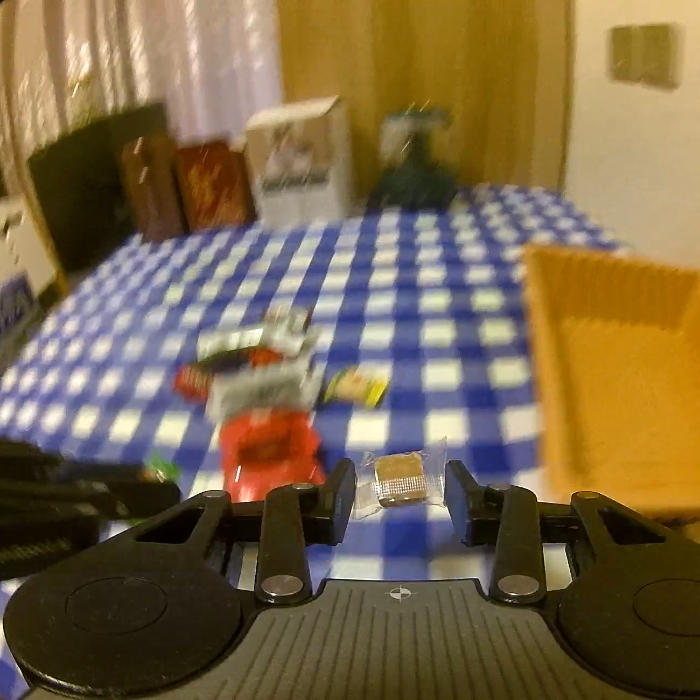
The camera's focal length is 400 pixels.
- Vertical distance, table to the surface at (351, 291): 0 mm
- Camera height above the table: 219 mm
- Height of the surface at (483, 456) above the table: 0 mm
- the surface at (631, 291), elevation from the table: 38 mm
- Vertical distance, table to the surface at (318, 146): 127 mm
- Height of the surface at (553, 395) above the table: 67 mm
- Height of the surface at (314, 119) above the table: 169 mm
